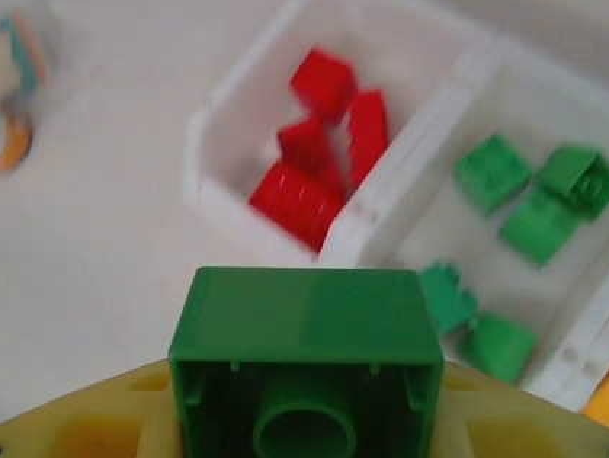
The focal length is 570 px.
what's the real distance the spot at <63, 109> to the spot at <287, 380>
45.2 cm
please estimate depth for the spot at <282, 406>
7.1 cm
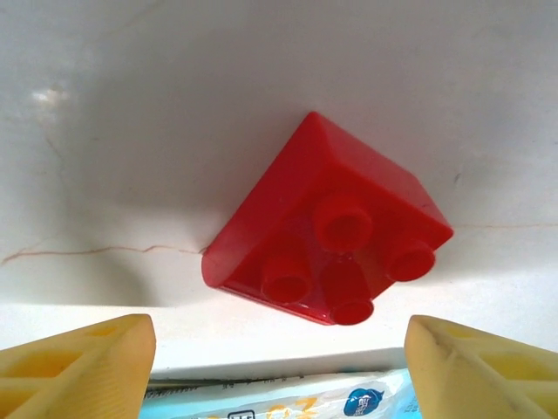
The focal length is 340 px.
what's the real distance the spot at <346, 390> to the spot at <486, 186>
9.0 cm
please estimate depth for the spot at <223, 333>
11.3 cm
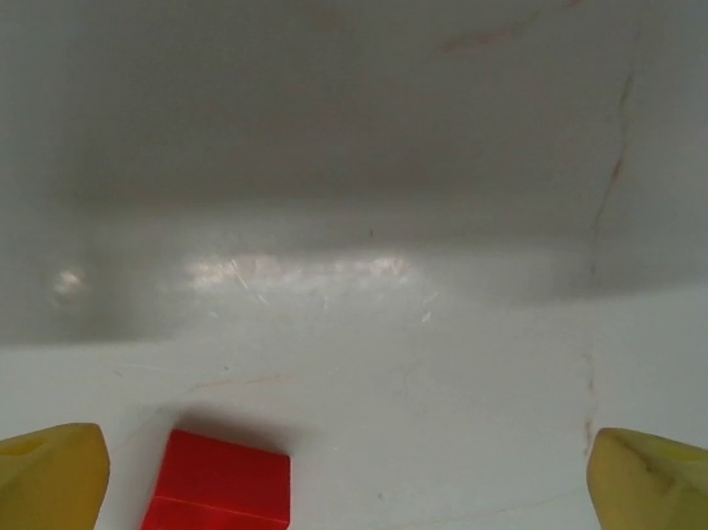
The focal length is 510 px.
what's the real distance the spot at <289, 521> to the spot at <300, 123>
8.8 cm
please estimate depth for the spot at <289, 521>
11.5 cm
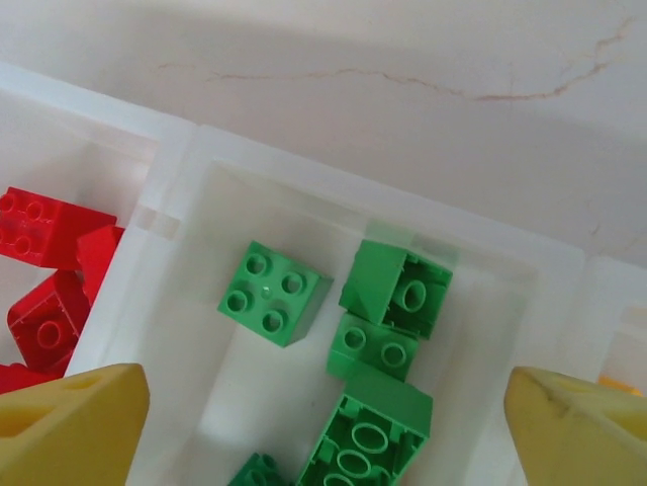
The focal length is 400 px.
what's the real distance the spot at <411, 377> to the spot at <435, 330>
2.4 cm
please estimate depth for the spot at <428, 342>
18.0 cm
